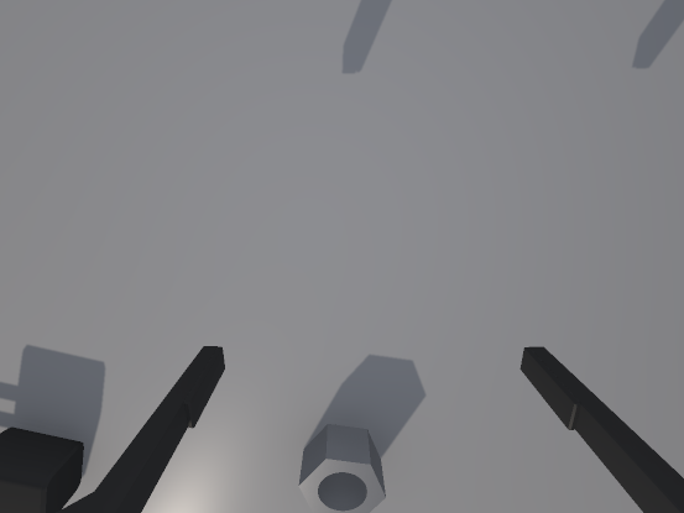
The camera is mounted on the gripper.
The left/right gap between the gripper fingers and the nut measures 1.0 cm left.
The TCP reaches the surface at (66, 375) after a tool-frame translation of 15.9 cm left, 4.8 cm down and 4.4 cm forward.
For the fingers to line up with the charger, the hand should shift 16.9 cm left.
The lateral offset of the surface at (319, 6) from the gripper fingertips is 2.0 cm left.
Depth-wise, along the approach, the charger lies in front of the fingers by 1.8 cm.
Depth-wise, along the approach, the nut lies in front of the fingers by 3.2 cm.
